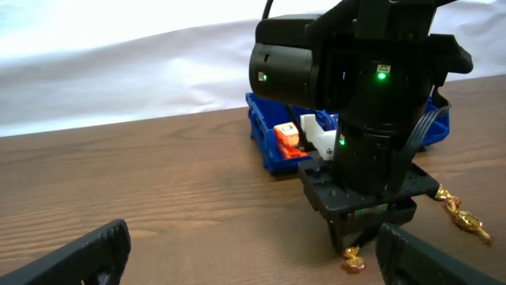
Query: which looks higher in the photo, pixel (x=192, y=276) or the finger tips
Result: The finger tips are higher in the photo.
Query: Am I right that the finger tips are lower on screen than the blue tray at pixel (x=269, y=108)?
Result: Yes.
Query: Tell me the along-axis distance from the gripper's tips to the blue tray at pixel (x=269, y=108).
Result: The forward offset of the blue tray from the gripper's fingertips along the gripper's pointing direction is 16 inches.
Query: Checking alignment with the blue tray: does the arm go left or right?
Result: To reach the blue tray, the hand has to go right.
